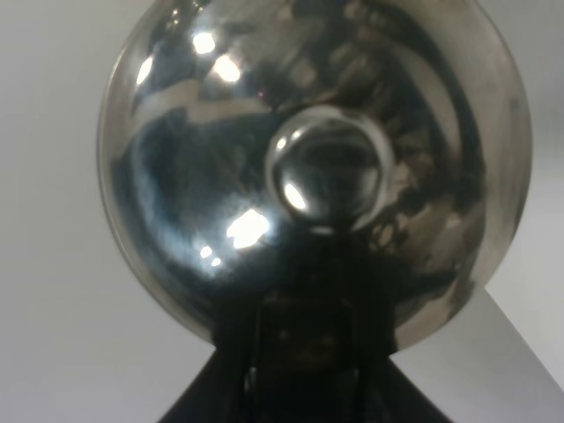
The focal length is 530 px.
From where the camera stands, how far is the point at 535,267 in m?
0.277

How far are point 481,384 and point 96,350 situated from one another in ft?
0.728

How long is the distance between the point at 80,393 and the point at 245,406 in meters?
0.221

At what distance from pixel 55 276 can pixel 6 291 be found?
0.086ft

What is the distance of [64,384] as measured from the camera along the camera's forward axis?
274 millimetres

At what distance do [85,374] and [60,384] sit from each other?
1.3cm

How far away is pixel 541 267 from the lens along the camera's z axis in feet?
0.897

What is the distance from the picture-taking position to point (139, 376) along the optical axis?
279mm

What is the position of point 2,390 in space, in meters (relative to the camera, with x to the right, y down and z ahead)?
(-0.145, 0.090, 0.275)

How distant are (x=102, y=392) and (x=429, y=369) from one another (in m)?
0.184

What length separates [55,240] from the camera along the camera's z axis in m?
0.275

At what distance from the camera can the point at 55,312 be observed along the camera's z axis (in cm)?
27.4

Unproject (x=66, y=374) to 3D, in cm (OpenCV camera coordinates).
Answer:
(-11.2, 8.1, 27.5)

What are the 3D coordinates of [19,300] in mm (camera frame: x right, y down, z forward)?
(-136, 44, 274)

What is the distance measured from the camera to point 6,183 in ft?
0.893

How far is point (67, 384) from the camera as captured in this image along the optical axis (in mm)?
274

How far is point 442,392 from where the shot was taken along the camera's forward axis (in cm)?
31.8
